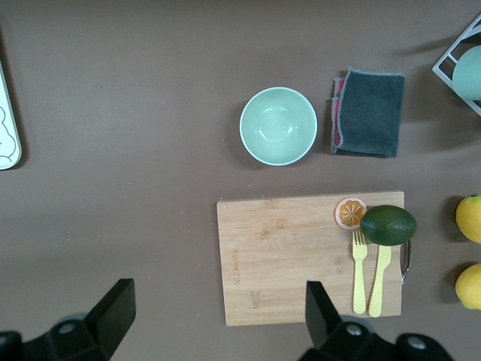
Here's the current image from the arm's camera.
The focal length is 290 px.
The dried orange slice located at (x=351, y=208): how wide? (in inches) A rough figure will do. 2 in.
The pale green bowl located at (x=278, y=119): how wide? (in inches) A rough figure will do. 5 in.
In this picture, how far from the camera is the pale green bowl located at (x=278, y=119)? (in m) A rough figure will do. 0.49 m.
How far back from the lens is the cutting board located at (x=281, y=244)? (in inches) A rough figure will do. 20 in.
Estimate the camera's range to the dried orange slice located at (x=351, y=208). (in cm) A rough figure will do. 50 cm.
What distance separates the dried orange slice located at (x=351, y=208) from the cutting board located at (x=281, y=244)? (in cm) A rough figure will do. 14 cm.
